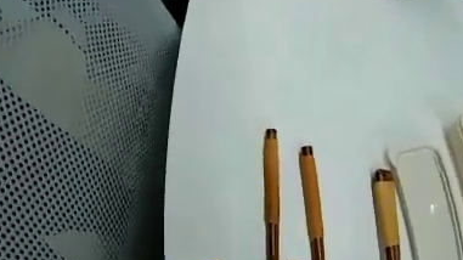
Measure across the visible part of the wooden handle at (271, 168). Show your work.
Actual size: about 6.3 cm
Edge pixels: (271, 129), (271, 222)
Apparent size = 222 - 129 = 93 px
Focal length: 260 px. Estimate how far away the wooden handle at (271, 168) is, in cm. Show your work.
Distance from the camera = focal length * actual size / apparent size = 260 * 6.3 / 93 = 17.6 cm
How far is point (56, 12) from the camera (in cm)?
9.8
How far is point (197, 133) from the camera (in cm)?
17.6
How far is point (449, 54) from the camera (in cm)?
23.7
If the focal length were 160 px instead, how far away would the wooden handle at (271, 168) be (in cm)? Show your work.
Distance from the camera = focal length * actual size / apparent size = 160 * 6.3 / 93 = 10.8 cm
